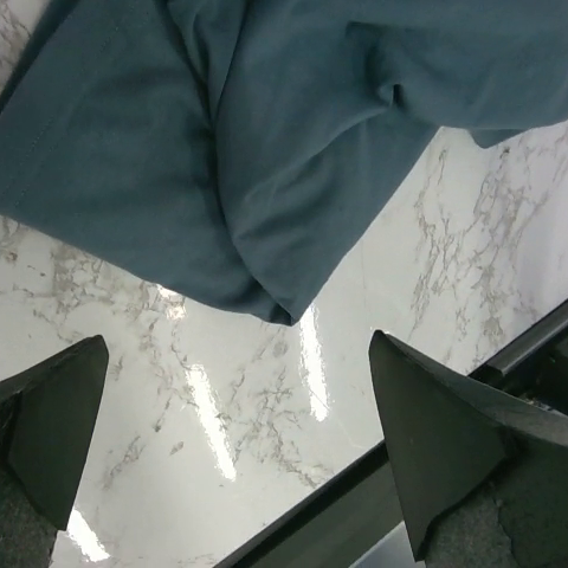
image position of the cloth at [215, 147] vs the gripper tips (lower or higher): Higher.
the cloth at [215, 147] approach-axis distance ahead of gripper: 11.3 centimeters.
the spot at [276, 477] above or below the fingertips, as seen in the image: Below.
